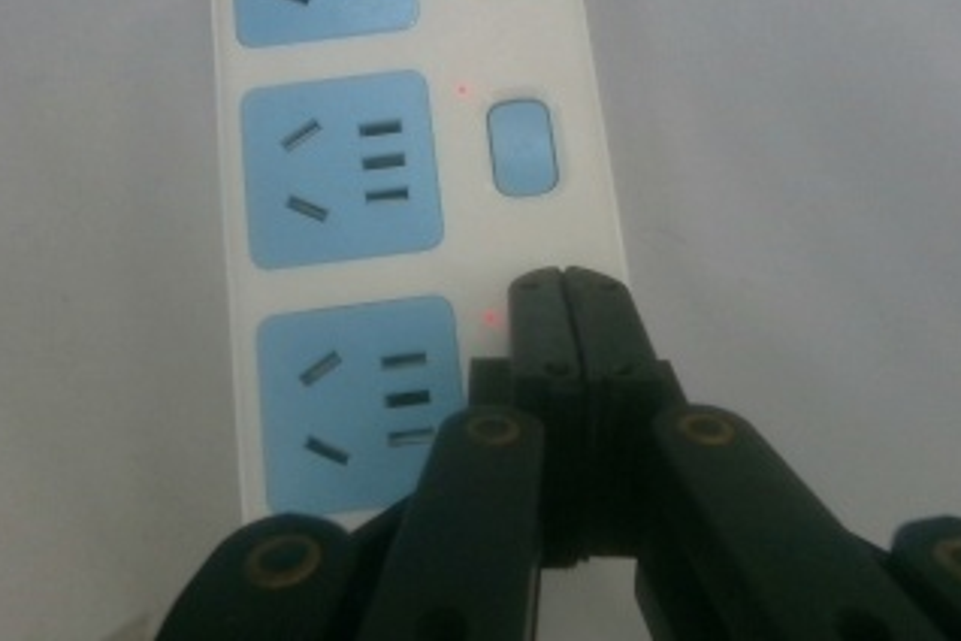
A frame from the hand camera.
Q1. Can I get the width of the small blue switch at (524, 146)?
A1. about 1.1 cm

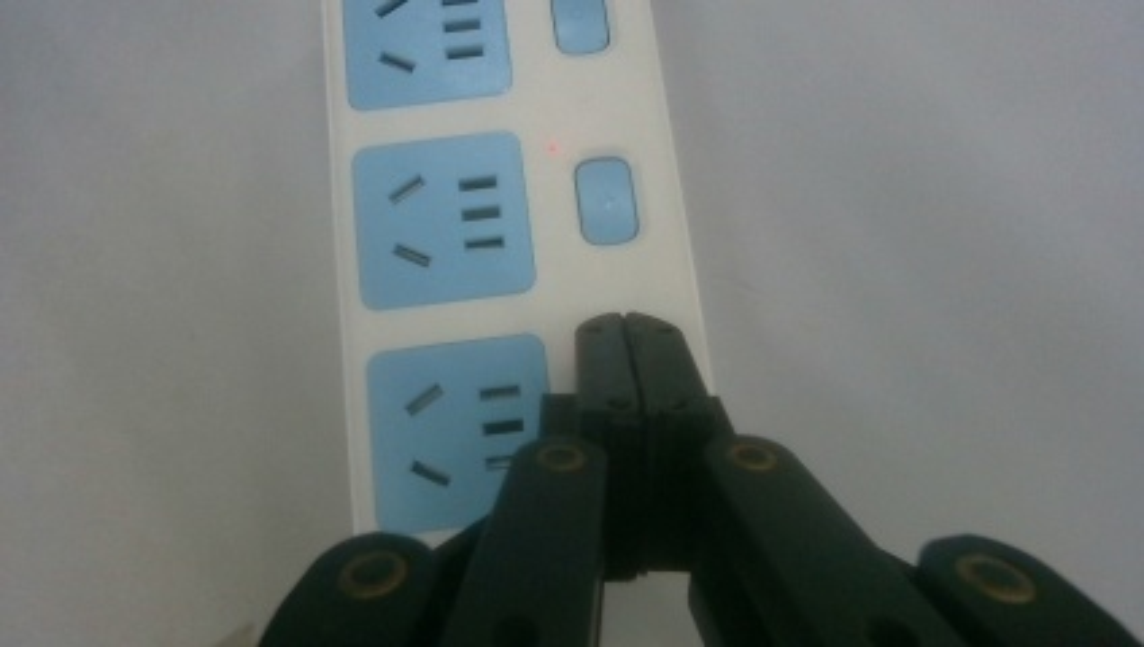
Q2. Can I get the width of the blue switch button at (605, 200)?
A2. about 1.1 cm

